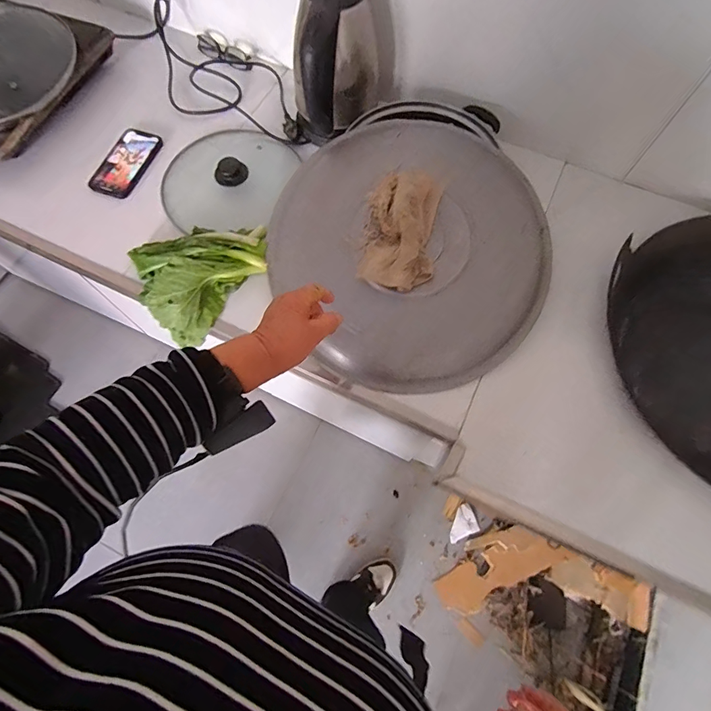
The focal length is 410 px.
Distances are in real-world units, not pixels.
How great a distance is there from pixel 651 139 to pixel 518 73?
0.253 metres

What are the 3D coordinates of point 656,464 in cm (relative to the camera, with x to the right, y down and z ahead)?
(42.4, 15.4, 58.1)

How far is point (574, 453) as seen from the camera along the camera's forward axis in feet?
1.911

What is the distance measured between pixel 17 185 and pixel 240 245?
28.04 inches

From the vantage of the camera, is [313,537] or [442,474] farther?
[313,537]

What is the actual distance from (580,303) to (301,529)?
88.0 centimetres

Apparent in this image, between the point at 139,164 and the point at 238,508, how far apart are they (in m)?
0.838

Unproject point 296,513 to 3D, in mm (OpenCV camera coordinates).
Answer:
(-162, 431, 1125)

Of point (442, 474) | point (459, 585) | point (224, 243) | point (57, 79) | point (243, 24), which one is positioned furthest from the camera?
point (459, 585)

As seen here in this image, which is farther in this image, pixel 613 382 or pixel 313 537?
pixel 313 537

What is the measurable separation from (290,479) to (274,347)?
2.713 ft

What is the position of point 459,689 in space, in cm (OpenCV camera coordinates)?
(24.9, 80.4, 98.9)

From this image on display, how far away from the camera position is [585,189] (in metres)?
0.740

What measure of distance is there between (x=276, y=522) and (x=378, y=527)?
0.908 feet

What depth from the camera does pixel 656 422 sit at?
72.5 centimetres

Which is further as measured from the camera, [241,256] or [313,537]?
[313,537]

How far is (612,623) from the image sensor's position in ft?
3.388

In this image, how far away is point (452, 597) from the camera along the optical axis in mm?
1059

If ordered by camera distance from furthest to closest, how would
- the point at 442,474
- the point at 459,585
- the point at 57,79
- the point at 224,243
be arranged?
the point at 459,585
the point at 57,79
the point at 224,243
the point at 442,474

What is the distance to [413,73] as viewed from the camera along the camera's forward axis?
75.7cm

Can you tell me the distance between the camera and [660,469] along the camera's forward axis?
57.9cm

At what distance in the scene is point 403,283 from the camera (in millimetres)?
577

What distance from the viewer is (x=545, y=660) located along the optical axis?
39.33 inches
